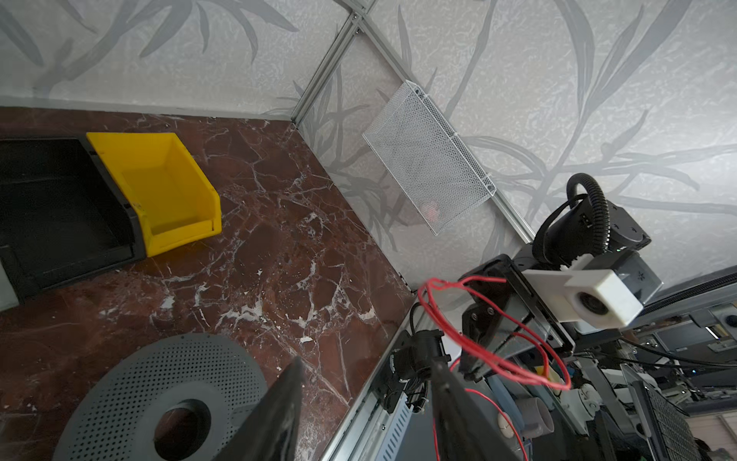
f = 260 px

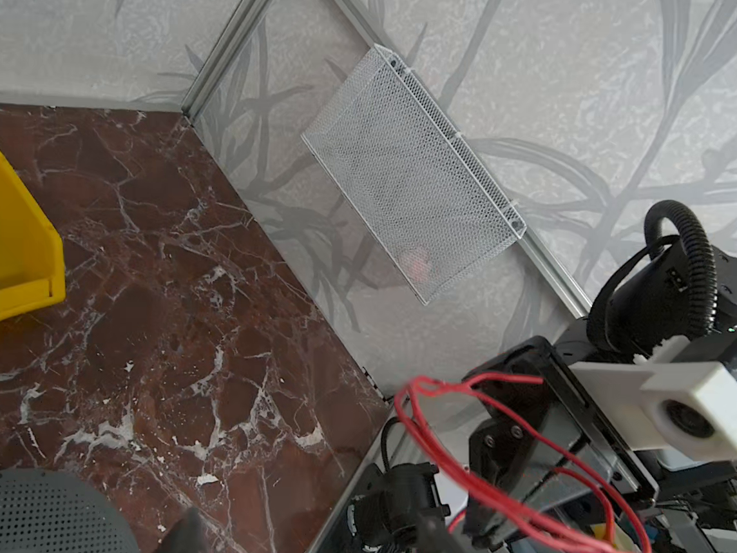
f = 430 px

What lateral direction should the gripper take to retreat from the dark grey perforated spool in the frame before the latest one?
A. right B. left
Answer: A
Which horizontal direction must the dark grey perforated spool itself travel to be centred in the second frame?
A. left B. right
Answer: B
